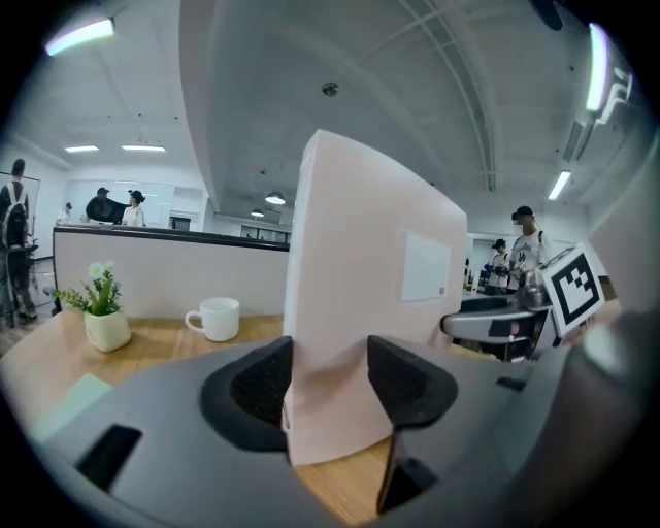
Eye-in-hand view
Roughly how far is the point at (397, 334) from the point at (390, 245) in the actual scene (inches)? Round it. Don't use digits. three inches
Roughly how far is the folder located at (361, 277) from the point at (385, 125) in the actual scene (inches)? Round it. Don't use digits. one hundred thirty-eight inches
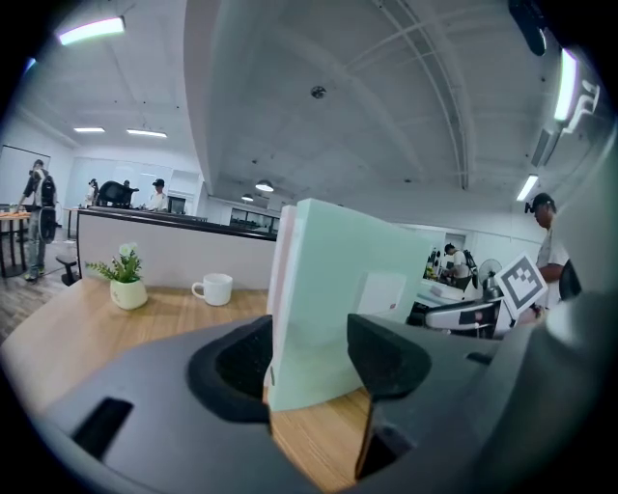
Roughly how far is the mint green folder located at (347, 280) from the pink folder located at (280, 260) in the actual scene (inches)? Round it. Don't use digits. three inches
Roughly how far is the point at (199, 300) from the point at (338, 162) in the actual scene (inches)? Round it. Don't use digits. one hundred seventy-seven inches
